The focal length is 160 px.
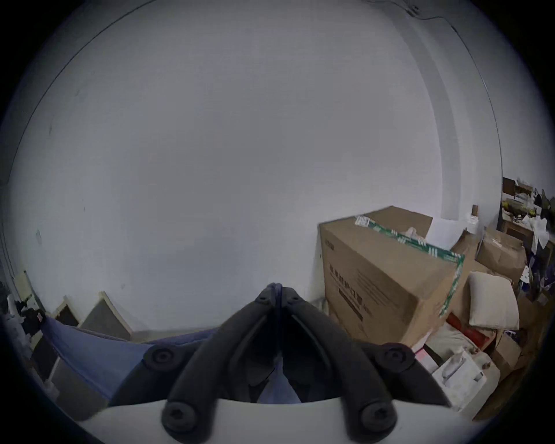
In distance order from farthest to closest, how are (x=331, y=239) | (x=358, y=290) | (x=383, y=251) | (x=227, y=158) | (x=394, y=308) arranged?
(x=331, y=239) → (x=227, y=158) → (x=358, y=290) → (x=383, y=251) → (x=394, y=308)

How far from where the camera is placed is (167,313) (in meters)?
0.771

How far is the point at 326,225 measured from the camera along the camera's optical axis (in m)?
0.809

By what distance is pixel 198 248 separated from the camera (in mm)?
718

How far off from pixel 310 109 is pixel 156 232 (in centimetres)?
93.5

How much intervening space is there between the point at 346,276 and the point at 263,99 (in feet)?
2.775

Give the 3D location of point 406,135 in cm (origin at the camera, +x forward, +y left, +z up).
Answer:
(77.6, -86.4, 58.3)

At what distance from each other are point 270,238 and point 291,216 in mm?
147

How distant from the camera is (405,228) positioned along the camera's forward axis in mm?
576

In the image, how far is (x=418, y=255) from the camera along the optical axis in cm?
39.5

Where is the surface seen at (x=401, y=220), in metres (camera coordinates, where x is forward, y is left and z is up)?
(0.659, -0.607, 0.009)

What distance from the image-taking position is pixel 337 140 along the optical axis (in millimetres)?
707

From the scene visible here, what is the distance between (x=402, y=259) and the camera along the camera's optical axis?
41.0cm

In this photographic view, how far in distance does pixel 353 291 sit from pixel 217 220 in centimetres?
65.5

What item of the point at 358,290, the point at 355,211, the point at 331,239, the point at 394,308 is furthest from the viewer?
the point at 355,211

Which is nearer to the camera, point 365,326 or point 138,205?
point 365,326

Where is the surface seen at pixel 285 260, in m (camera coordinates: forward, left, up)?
(0.824, -0.041, -0.197)

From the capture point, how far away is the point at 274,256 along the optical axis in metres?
0.805

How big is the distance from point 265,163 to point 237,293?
0.672 m

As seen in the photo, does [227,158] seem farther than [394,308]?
Yes

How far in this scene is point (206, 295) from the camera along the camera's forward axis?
78.7 cm

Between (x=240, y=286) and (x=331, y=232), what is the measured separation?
0.537 metres
